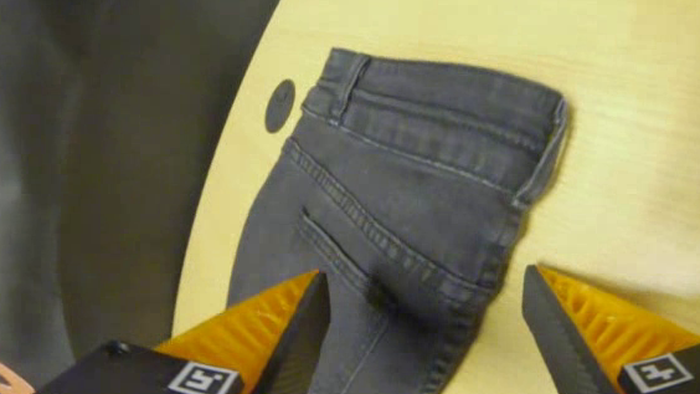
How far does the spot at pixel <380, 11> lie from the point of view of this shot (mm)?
Around 283 mm
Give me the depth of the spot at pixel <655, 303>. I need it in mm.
Around 112 mm
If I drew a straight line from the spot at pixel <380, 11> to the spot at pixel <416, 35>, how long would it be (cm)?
Around 6.3 cm
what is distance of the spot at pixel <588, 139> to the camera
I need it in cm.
Around 14.4 cm
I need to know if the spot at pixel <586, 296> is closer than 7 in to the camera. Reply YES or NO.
YES
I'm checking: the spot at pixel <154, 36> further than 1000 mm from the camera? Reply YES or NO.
NO
